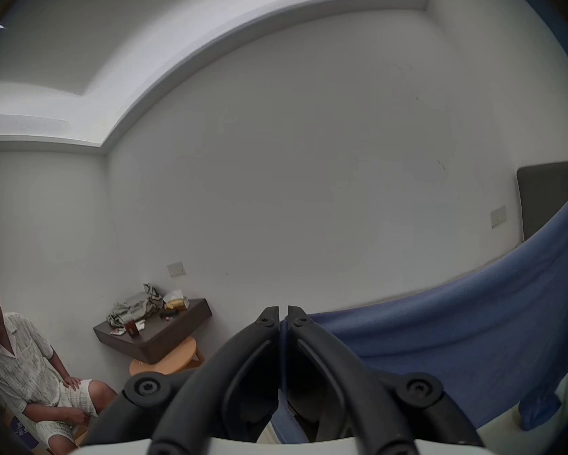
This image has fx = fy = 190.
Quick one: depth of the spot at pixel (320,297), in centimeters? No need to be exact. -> 101 cm.
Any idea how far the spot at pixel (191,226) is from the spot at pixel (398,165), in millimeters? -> 1250 mm.
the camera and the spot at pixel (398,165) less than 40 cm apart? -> No.
